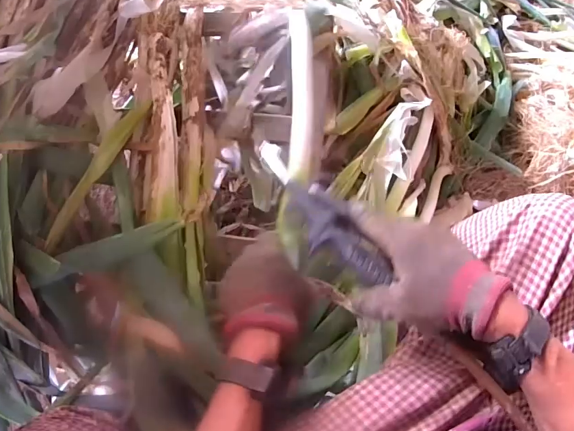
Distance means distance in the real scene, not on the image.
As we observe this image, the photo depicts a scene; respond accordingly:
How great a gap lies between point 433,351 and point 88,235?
453 millimetres

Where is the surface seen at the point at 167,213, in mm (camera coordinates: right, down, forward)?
(-145, -4, 499)

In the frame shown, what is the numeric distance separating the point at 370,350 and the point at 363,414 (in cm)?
11.8

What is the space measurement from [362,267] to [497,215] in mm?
234

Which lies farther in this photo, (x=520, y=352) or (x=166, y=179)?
(x=166, y=179)

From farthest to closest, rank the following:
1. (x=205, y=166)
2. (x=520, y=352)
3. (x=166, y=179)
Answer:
(x=205, y=166) → (x=166, y=179) → (x=520, y=352)

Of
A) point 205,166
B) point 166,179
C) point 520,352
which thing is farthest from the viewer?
point 205,166

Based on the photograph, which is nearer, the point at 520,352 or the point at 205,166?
the point at 520,352

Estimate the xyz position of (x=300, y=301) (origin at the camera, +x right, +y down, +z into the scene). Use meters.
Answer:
(0.013, 0.080, 0.387)

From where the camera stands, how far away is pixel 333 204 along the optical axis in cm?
40.1

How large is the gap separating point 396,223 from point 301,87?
0.868 ft

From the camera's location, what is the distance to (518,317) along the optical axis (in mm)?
286

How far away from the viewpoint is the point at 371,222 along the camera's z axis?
362mm

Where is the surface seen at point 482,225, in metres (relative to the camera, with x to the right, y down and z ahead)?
(0.251, 0.004, 0.497)

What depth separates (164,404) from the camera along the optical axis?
1.341 ft

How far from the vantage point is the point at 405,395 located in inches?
13.70

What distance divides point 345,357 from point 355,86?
440 mm

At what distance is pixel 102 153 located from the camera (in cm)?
50.2

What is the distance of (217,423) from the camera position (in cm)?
30.9

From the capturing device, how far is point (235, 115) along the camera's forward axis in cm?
56.2

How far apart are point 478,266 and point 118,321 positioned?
41.4 centimetres

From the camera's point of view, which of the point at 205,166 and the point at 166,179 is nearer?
the point at 166,179

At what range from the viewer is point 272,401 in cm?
36.1
